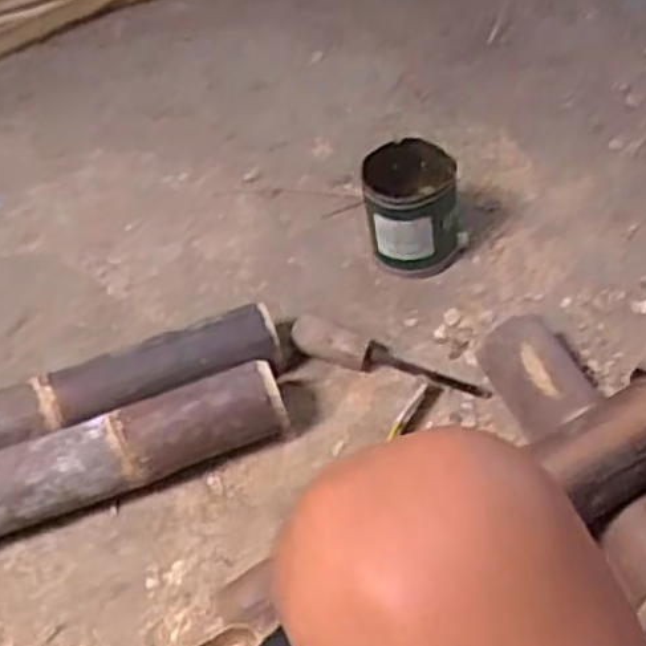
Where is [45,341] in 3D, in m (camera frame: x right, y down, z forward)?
(-0.303, 0.020, 1.017)

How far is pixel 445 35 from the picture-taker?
1.28m

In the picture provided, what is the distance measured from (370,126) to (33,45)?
51.0 centimetres

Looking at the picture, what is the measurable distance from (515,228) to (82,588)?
0.60 metres

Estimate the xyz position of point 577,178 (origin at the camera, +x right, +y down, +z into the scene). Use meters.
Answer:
(0.311, -0.177, 1.094)

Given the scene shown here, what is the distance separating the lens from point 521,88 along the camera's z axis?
120.2 centimetres

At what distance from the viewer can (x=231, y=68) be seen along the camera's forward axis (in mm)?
1296

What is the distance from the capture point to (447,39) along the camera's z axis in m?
1.27

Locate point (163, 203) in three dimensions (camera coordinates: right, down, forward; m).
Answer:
(-0.193, -0.145, 1.120)

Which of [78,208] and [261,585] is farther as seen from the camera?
[78,208]

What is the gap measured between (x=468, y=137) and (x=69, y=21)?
633mm

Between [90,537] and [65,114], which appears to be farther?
[65,114]

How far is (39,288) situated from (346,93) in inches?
18.98

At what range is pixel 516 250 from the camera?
102.4 centimetres

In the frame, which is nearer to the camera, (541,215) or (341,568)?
(341,568)

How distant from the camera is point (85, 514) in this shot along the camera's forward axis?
0.85 m

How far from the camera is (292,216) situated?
109.6cm

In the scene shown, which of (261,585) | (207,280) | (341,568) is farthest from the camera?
(207,280)

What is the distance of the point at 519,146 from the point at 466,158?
0.07 metres

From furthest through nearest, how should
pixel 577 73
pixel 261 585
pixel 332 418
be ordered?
pixel 577 73
pixel 332 418
pixel 261 585

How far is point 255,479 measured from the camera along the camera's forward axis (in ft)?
2.84

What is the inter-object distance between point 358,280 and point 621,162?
371mm

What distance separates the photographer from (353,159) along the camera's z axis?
1151 mm
